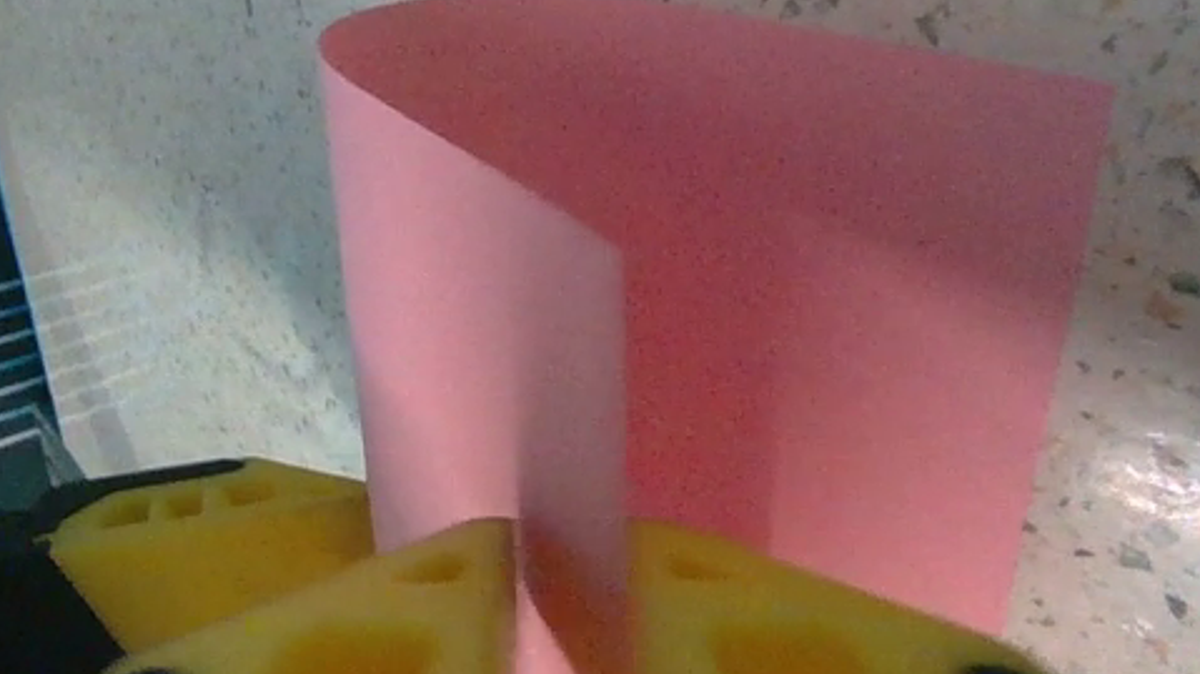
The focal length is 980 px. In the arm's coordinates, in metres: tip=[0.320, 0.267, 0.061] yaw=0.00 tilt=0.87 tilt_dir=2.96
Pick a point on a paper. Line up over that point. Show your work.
Paper: at (837, 359)
Where the gripper would land: (564, 569)
Offset right in the image ~ 0.007 m
Offset up in the image ~ 0.015 m
Image right, in the arm's axes = (cos(yaw), sin(yaw)) = (cos(0.00), sin(0.00)) = (1.000, 0.000)
Image up, in the arm's axes = (-sin(yaw), cos(yaw)) = (0.000, 1.000)
Move = offset right * image right + offset up * image up = 0.007 * (1.000, 0.000) + 0.015 * (0.000, 1.000) = (0.007, 0.015) m
New position = tip + move = (0.320, 0.267) + (0.007, 0.015) = (0.327, 0.282) m
Distance to move = sqrt(0.007**2 + 0.015**2) = 0.017 m
Lined up already (within 0.02 m)? 0.017 < 0.02, so yes
